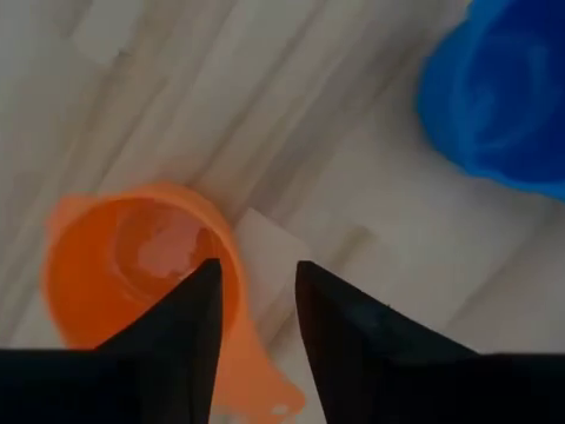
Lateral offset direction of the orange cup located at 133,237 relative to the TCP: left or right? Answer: I'm going with left.
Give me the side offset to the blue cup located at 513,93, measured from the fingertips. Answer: 5.1 in right, roughly.
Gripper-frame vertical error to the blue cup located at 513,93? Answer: The TCP, moving up or down in the tool frame to center on the blue cup located at 513,93, needs to go 1.9 in up.
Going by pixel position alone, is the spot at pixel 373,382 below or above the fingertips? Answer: The spot at pixel 373,382 appears below the fingertips in the image.
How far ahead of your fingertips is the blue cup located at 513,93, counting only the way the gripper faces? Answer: The blue cup located at 513,93 is 4.0 in ahead.
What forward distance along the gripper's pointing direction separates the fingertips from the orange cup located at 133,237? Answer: Approx. 3.6 in.
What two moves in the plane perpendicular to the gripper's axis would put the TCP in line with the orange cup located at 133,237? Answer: It's 2.5 in left and 1.0 in down in the gripper's frame.
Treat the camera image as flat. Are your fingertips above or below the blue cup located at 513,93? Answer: In the camera image, the fingertips are below the blue cup located at 513,93.
